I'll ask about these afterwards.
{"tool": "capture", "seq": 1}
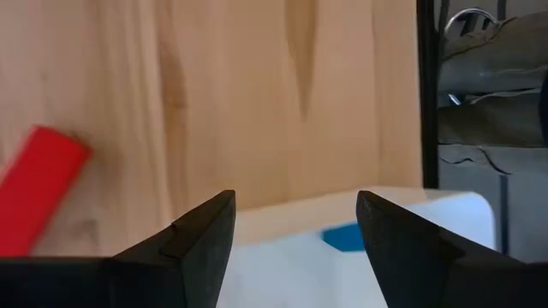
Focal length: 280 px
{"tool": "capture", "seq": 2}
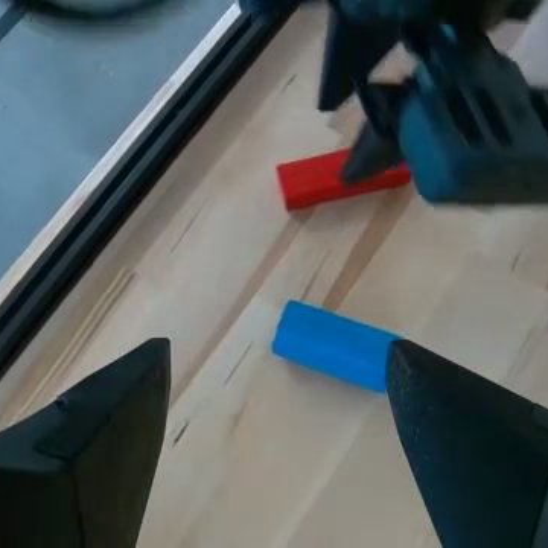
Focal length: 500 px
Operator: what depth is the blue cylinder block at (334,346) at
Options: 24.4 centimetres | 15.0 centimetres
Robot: 24.4 centimetres
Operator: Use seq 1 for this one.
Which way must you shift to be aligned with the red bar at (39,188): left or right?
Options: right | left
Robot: left
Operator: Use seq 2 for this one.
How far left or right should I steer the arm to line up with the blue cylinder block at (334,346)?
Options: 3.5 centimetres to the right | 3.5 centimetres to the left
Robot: 3.5 centimetres to the right
